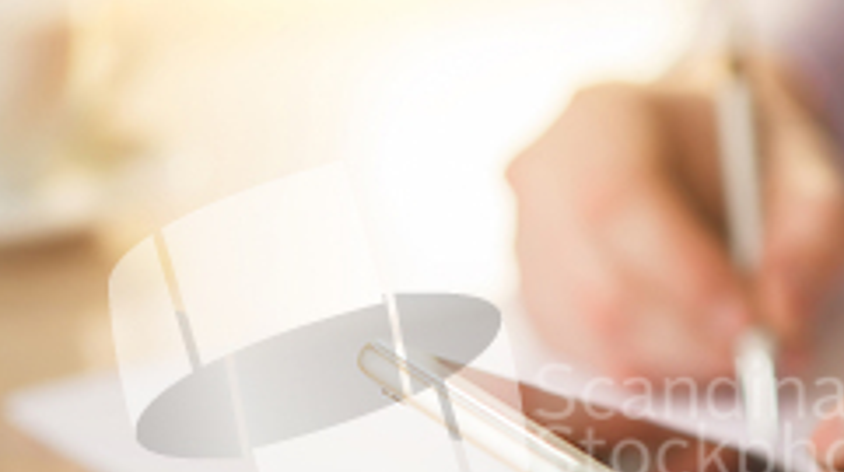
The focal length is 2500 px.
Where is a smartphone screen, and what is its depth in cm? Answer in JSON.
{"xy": [667, 452], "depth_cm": 56.6}
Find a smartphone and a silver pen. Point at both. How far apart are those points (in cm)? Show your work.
Smartphone: at (607, 456), depth ~ 54.5 cm
Silver pen: at (747, 246), depth ~ 81.2 cm
Gap in the image plane ~ 8.0 cm
Depth gap = 81.2 - 54.5 = 26.7 cm
Total distance = sqrt(gap in the image plane**2 + depth gap**2) = sqrt(8.0**2 + 26.7**2) = 27.9 cm
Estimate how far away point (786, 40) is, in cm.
93.4
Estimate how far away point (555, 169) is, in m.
0.802
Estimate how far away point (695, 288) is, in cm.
76.8
